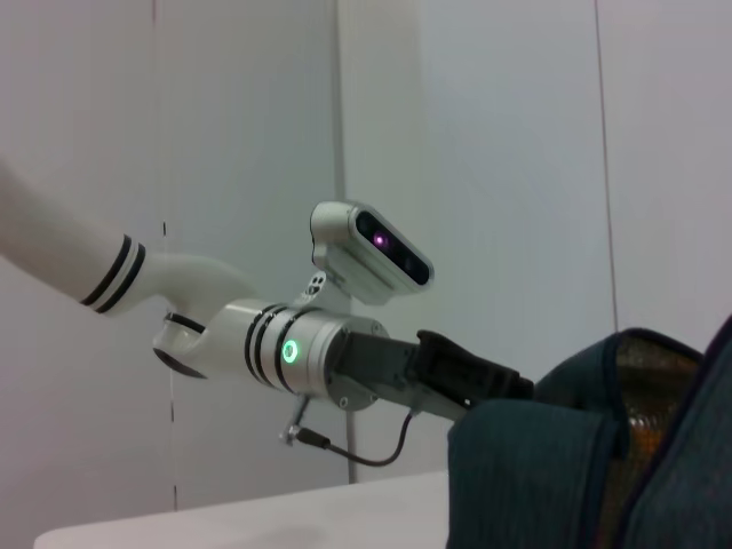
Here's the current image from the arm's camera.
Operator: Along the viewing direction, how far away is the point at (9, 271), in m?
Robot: 1.36
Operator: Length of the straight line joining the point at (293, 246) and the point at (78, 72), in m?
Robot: 0.54
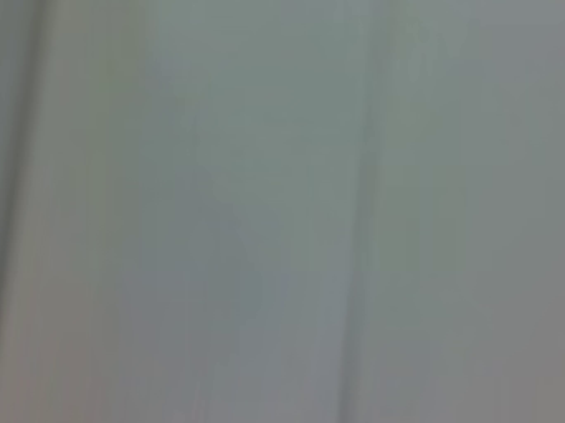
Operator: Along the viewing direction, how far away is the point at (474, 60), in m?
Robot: 0.55
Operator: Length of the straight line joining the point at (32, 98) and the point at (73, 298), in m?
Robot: 0.34
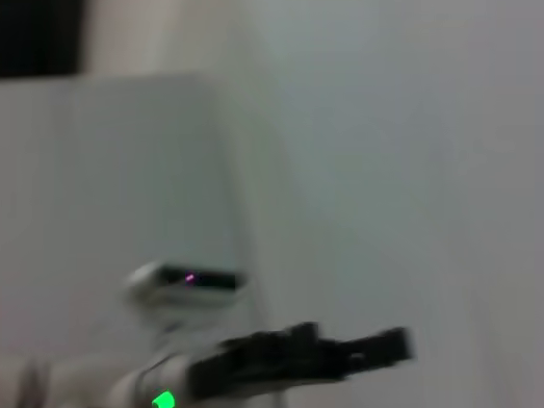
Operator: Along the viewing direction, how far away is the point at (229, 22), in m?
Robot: 1.19
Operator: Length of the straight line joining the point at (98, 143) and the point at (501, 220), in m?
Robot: 1.11
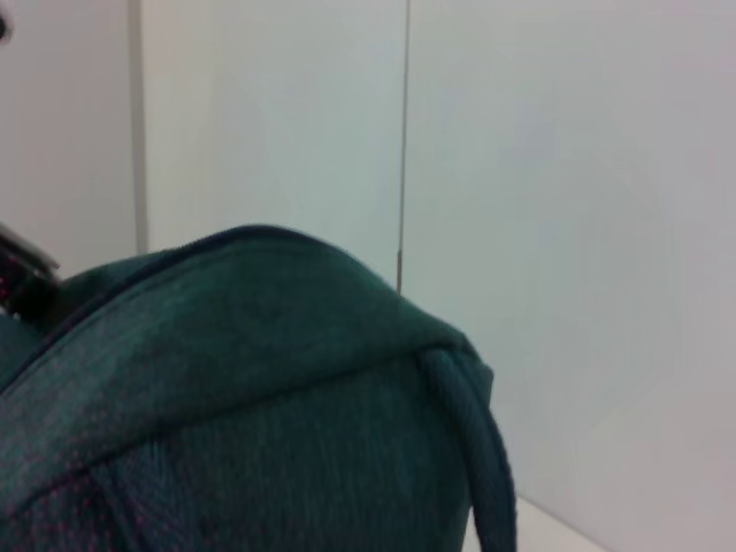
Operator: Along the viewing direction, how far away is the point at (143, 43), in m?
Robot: 1.01
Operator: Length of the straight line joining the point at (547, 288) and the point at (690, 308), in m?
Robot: 0.09
